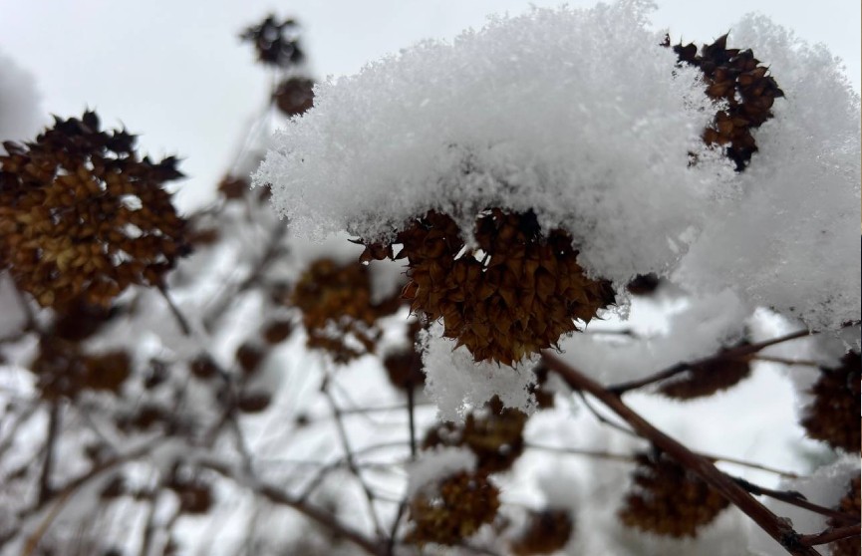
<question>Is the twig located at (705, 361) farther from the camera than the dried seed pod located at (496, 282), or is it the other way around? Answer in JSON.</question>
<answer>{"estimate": "twig"}</answer>
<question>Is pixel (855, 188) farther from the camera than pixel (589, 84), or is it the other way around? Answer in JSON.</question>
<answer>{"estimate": "pixel (855, 188)"}</answer>
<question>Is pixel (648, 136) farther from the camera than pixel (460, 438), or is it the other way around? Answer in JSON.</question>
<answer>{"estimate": "pixel (460, 438)"}</answer>
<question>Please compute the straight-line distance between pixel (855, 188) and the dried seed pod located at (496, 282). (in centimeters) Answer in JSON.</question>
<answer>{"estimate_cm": 7.6}</answer>
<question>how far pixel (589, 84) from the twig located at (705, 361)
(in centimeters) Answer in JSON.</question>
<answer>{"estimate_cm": 9.5}</answer>
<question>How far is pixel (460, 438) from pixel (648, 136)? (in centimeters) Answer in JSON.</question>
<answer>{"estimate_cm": 14.4}</answer>
